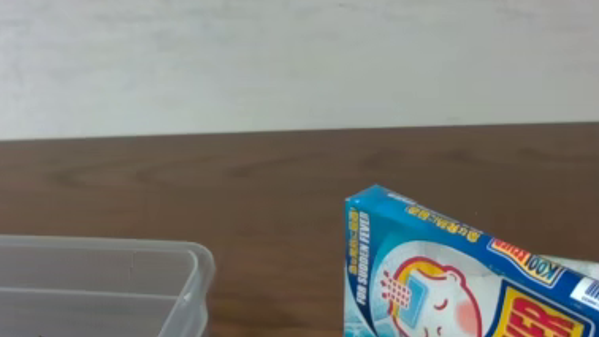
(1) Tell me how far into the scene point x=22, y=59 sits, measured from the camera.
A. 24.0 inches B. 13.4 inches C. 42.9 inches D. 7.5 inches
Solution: A
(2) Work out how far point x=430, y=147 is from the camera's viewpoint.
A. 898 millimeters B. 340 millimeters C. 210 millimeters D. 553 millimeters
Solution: D
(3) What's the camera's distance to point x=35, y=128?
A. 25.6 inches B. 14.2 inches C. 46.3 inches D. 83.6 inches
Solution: A
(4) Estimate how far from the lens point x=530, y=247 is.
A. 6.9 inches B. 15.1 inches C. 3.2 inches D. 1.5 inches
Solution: B
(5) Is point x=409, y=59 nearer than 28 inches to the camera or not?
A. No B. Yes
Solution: B
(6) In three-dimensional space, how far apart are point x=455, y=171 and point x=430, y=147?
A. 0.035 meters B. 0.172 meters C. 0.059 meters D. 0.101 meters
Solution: C
